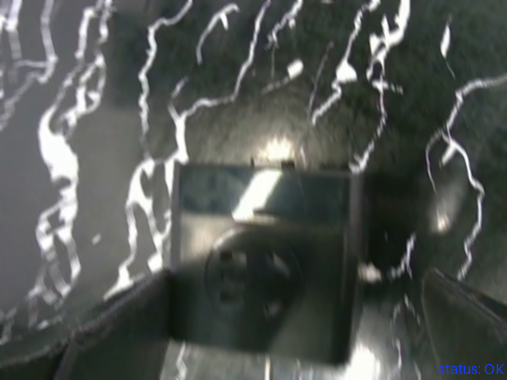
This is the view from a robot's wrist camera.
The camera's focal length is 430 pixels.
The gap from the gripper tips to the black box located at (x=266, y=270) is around 2.6 cm.
